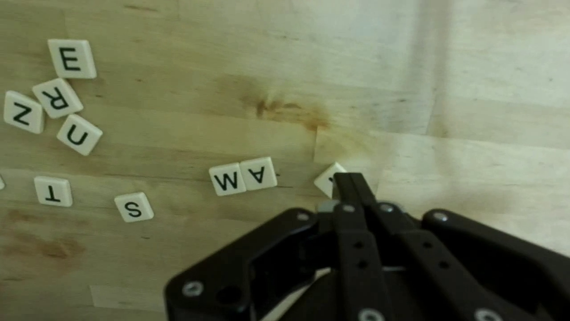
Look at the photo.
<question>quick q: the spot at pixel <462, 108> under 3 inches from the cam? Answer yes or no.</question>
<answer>no</answer>
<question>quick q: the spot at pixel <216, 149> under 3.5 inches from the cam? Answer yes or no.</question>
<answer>no</answer>
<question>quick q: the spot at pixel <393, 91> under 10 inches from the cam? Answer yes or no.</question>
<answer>yes</answer>
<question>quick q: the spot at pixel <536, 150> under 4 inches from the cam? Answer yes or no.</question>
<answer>no</answer>
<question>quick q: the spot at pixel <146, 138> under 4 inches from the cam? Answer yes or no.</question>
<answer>no</answer>
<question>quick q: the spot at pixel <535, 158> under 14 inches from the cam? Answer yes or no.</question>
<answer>yes</answer>
